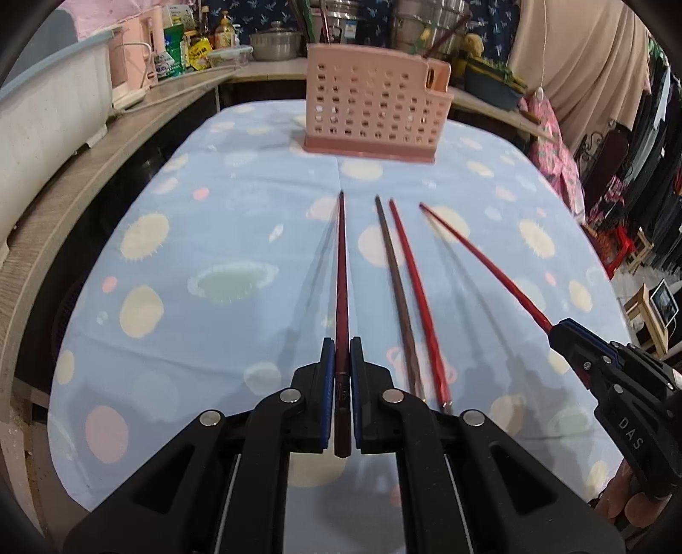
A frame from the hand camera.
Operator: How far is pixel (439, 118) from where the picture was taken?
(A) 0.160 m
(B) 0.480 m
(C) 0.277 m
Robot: C
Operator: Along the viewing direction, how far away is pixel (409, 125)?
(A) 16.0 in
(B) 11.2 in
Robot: B
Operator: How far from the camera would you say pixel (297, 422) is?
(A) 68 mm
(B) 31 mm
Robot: A
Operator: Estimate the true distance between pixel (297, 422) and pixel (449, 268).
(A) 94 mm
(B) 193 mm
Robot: B
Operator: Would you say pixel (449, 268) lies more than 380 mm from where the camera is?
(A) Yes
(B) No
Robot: B
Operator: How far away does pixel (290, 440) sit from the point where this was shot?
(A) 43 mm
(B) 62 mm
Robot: B
